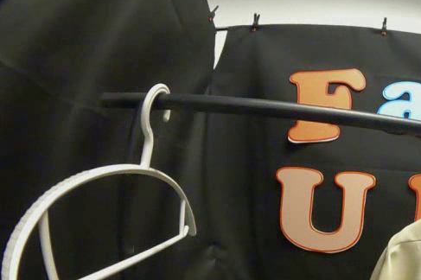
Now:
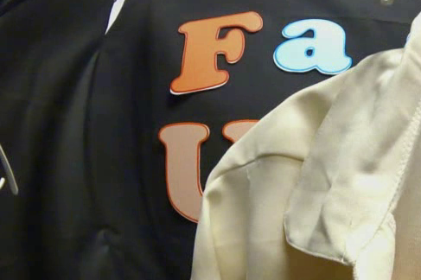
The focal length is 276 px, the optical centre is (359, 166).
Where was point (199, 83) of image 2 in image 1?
[314, 134]
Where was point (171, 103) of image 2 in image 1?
[288, 149]
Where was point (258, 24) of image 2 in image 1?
[361, 83]
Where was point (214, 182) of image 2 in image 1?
[394, 247]
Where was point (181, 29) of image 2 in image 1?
[292, 79]
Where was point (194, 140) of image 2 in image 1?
[309, 183]
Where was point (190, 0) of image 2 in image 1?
[295, 47]
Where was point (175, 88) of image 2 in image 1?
[292, 137]
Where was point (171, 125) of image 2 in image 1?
[288, 168]
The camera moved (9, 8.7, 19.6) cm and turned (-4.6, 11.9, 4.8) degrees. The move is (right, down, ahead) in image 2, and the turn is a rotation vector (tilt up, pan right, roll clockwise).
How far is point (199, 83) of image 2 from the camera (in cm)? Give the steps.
Match in image 1: (314, 134)
Lens distortion: too large to triangulate
Estimated depth: about 62.4 cm
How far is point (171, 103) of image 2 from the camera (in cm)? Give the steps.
Match in image 1: (288, 149)
Lens distortion: too large to triangulate
Estimated depth: about 60.7 cm
